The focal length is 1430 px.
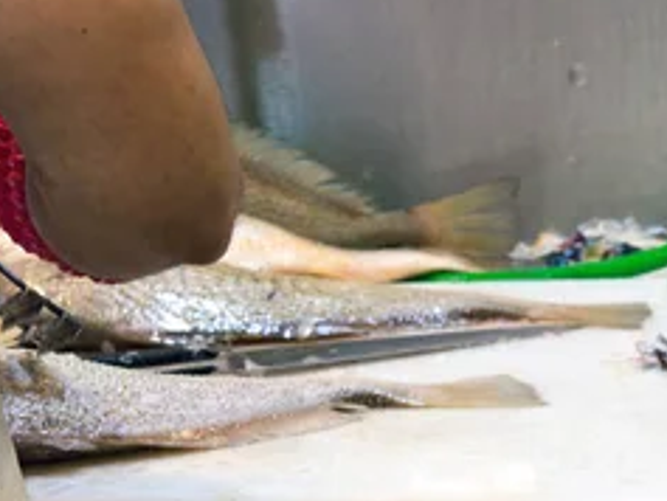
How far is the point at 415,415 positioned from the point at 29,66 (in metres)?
0.54

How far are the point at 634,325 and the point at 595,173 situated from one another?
0.30 meters

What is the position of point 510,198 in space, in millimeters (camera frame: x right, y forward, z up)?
(195, 1575, 57)

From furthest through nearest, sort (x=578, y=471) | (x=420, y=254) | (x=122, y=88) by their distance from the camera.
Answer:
(x=420, y=254) > (x=578, y=471) > (x=122, y=88)

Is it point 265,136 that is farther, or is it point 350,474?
point 265,136

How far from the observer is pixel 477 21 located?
61.3 inches

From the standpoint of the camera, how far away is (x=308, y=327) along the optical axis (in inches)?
53.9

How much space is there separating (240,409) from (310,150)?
1.91ft

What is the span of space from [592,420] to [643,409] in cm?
5

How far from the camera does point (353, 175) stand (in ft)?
5.35

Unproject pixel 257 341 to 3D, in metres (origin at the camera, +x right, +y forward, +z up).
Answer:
(-0.07, 1.35, -0.09)

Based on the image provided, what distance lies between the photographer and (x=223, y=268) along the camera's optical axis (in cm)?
145

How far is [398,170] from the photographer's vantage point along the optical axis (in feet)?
5.32

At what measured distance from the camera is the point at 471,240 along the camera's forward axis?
1.56m

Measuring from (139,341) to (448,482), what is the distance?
0.52 meters

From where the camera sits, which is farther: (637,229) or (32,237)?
(637,229)

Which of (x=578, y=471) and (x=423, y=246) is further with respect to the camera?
(x=423, y=246)

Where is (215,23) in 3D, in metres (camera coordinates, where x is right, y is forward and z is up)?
(-0.13, 1.63, 0.25)

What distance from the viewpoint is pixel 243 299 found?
1396mm

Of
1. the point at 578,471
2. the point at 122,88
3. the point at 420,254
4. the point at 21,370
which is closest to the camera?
the point at 122,88

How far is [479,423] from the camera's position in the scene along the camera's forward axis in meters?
1.06

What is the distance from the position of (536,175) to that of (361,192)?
20cm

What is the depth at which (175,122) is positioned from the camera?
694 millimetres
